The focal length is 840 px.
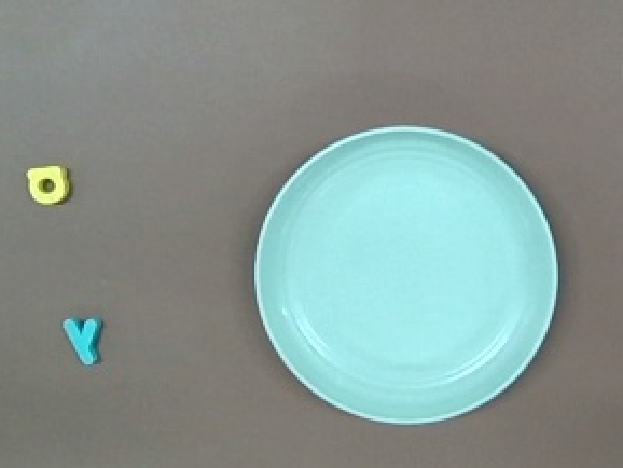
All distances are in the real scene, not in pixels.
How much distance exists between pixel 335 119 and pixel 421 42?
0.077m

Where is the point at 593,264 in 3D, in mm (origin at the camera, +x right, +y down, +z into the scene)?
(192, 21, 549)

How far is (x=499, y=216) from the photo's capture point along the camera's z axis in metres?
0.546

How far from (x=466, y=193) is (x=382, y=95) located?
0.086 m

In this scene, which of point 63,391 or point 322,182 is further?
point 63,391

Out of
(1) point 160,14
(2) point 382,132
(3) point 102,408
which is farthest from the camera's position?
(3) point 102,408

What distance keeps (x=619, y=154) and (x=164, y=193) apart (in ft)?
1.018

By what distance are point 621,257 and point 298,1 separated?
0.277m

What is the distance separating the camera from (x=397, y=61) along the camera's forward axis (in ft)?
1.813

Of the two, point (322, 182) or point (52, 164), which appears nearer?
point (322, 182)

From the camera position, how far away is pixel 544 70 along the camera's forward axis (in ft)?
1.760

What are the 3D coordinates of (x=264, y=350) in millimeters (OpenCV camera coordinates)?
(-31, 81, 597)

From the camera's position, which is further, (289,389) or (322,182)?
(289,389)

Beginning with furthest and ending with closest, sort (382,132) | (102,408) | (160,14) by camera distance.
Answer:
(102,408) > (160,14) > (382,132)

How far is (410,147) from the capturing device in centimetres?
54.7

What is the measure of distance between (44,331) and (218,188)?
16.3 centimetres

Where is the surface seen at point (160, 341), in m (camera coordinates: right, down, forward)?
(-0.103, 0.075, 0.609)

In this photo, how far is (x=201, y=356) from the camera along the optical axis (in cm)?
60.6

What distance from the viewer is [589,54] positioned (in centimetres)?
53.0

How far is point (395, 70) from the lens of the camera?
553 millimetres

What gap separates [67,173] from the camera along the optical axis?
0.603 metres

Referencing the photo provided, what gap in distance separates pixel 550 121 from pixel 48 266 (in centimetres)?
36.1

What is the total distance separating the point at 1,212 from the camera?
2.017 ft
